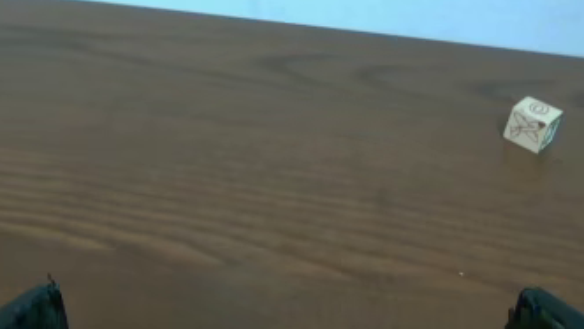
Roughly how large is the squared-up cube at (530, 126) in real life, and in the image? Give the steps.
Real size: about 3.7 cm
Edges: (522, 144), (543, 102)
Size in pixels = sqrt((543 - 522)^2 + (144 - 102)^2) = 47 px
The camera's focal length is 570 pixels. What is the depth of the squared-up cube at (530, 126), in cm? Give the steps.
Distance = focal length * real size / size in pixels = 570 * 3.7 / 47 = 44.9 cm
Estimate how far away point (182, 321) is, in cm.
28.4
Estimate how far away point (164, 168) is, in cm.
38.4
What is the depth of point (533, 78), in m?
0.56
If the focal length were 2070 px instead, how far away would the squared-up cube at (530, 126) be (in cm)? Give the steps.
Distance = focal length * real size / size in pixels = 2070 * 3.7 / 47 = 163.0 cm
